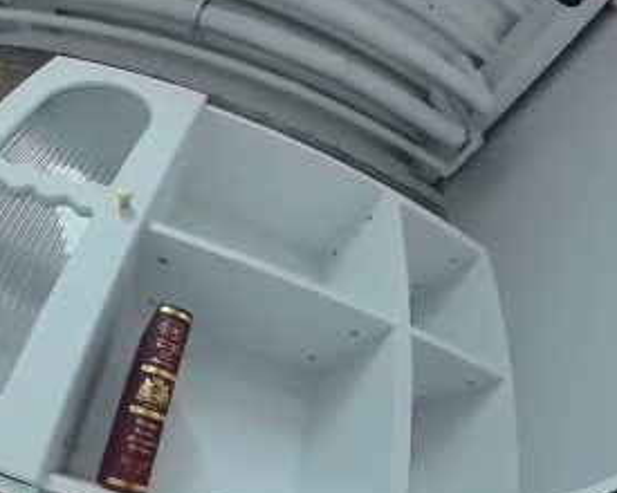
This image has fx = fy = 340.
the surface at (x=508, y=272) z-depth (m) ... 1.128
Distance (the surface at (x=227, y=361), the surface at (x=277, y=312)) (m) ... 0.162
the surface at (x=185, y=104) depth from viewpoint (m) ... 0.558
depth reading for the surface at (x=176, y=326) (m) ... 0.363
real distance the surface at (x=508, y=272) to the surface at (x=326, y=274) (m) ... 0.694
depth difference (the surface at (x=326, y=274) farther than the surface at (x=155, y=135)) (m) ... 0.342
